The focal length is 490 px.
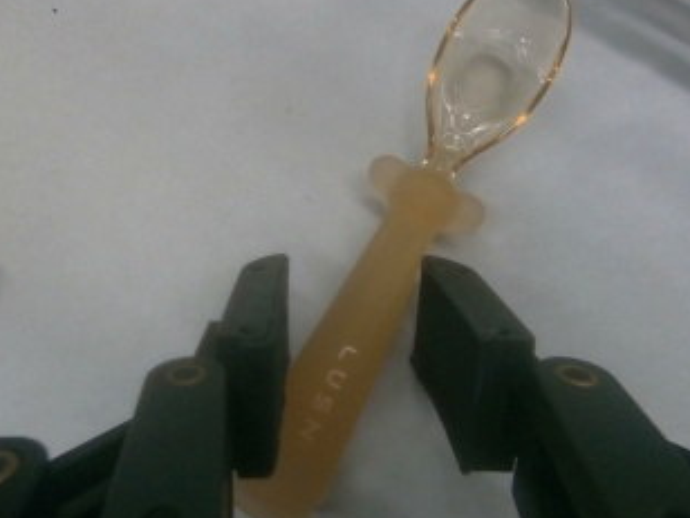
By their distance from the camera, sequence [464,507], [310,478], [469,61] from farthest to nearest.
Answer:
[469,61] → [464,507] → [310,478]

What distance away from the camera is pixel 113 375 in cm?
10.8

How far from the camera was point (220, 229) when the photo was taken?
116 mm

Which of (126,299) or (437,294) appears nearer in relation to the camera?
(437,294)

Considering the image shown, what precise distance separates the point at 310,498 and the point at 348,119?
0.087 metres

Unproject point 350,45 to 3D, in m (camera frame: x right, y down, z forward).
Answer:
(0.001, -0.056, 0.128)

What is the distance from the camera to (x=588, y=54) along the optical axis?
131 millimetres

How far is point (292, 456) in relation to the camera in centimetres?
7.6

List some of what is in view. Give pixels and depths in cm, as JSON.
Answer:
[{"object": "translucent amber spoon", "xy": [397, 270], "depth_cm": 10.6}]

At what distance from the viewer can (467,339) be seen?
74 mm

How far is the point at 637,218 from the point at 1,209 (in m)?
0.155

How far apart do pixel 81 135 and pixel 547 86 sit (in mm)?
118

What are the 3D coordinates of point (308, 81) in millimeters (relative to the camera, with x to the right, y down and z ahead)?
(-10, -46, 125)

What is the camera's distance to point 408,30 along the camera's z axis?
130 millimetres

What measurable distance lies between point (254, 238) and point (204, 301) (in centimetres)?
1.9

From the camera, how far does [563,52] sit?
12.8 cm

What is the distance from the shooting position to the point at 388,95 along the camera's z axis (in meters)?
0.126

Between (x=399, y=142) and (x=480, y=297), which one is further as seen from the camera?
(x=399, y=142)
